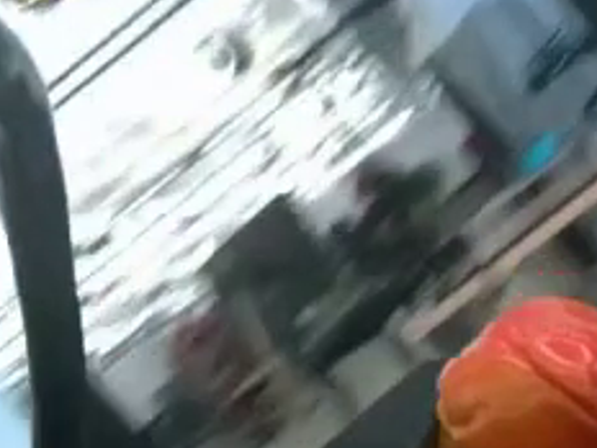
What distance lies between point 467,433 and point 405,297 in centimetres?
339.3

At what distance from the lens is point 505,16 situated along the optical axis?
3.59 m

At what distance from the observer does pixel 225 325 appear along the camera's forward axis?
398.5cm

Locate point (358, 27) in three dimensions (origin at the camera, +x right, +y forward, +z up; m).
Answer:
(0.283, 3.816, 0.886)

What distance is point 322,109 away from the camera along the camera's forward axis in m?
3.88

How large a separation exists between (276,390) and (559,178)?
1.72 metres

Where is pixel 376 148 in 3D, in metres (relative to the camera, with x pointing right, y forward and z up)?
(0.355, 3.707, 0.334)

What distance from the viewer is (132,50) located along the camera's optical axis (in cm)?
404.9

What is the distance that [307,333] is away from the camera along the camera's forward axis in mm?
3766

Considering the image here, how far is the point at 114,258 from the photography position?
163.78 inches

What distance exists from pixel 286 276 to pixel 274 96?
82.3 centimetres

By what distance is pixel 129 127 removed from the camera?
161.06 inches

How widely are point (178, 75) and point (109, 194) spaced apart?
2.095 feet

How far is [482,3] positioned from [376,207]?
1011mm

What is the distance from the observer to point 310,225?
12.516 feet

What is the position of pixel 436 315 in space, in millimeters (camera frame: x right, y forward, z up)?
(473, 2830, -313)

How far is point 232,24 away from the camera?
396.4 cm
